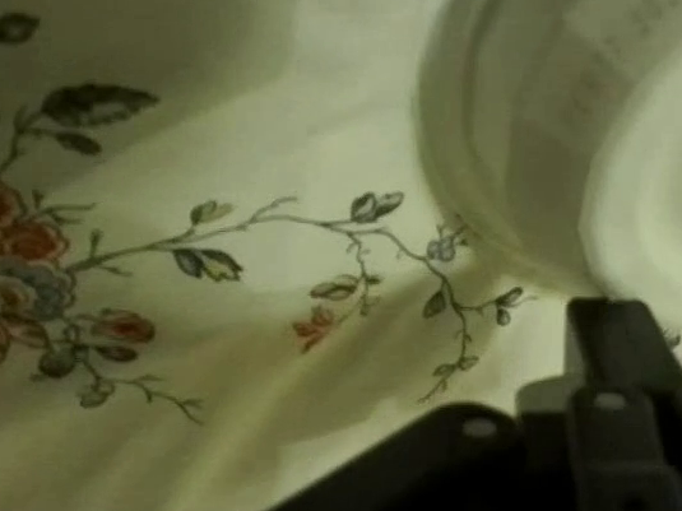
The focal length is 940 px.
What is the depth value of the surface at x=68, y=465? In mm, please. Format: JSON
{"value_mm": 193}
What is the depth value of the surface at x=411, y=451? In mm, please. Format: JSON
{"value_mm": 114}
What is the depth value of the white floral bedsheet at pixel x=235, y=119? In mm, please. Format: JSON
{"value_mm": 149}
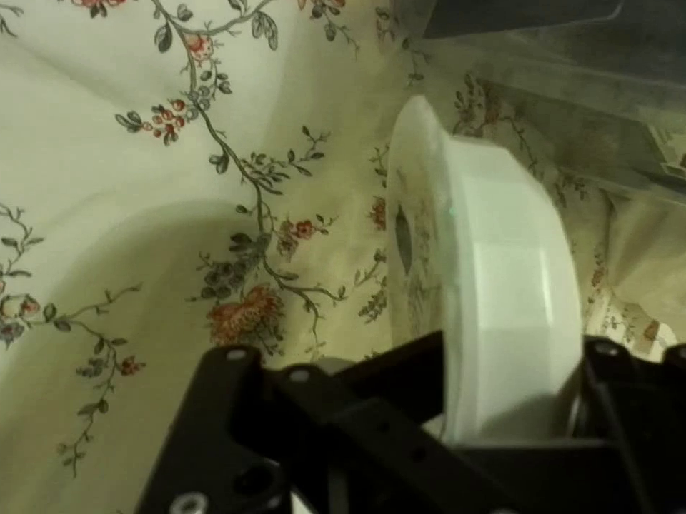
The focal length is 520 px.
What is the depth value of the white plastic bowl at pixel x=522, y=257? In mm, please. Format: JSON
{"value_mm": 120}
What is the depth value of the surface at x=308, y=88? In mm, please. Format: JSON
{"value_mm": 253}
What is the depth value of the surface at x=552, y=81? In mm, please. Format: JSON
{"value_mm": 266}
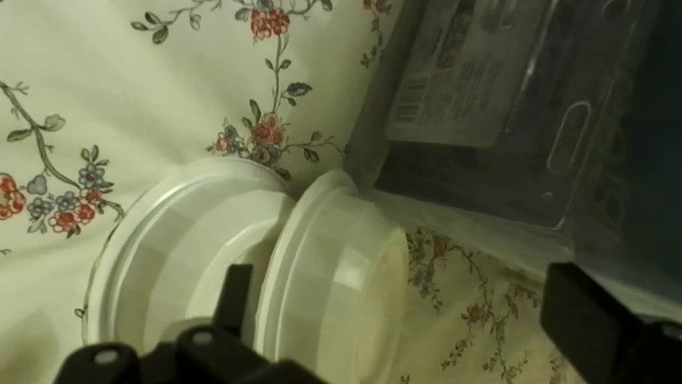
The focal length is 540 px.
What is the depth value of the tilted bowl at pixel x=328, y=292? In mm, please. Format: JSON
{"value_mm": 225}
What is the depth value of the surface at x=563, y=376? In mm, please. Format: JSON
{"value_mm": 605}
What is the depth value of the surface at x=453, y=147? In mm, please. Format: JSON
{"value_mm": 280}
